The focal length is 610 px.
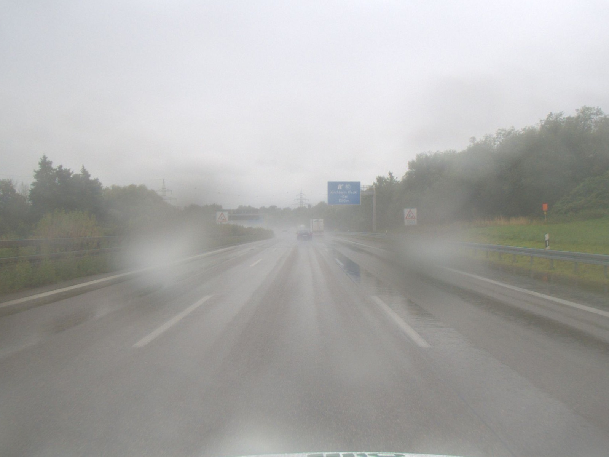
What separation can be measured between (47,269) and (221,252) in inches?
1880

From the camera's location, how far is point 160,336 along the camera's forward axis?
877 centimetres

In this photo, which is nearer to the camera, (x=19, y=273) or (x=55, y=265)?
(x=19, y=273)

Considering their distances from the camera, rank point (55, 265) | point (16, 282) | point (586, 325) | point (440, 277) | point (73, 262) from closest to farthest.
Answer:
point (586, 325) < point (16, 282) < point (55, 265) < point (73, 262) < point (440, 277)

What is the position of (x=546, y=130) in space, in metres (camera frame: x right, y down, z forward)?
(27.02, -10.44, 67.63)

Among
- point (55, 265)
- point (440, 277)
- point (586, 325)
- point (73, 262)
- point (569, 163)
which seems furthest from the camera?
point (569, 163)

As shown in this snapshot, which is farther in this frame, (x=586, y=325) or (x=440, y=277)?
(x=440, y=277)

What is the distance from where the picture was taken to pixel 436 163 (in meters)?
59.1

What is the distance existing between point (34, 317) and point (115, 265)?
12283 millimetres

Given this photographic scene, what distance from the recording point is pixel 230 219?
64250 millimetres

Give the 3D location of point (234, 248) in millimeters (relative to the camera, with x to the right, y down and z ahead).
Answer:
(-7312, 1956, 64367)

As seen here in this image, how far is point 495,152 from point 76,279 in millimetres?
61369

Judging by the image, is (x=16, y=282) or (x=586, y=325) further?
(x=16, y=282)

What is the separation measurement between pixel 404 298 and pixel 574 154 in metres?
22.1

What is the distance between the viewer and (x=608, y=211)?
174 ft

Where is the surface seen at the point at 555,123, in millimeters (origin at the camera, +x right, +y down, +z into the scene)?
(27355, -10959, 66178)

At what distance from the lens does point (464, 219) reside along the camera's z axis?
58798 mm

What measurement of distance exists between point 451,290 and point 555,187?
16904 mm

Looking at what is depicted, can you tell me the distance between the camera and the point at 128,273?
20.6 metres

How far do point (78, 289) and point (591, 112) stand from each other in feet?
206

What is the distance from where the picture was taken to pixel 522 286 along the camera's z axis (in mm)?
16005

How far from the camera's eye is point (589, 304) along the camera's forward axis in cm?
1225

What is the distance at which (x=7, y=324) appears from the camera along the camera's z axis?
966cm
